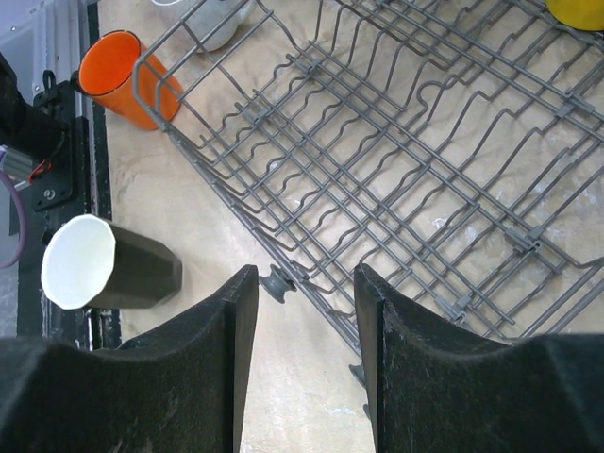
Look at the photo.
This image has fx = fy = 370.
| the yellow cup at (581, 14) approach depth from the jaw tips | 28 centimeters |
| the yellow cup at (581, 14) side-to-side offset from the gripper axis | 25 centimeters right |
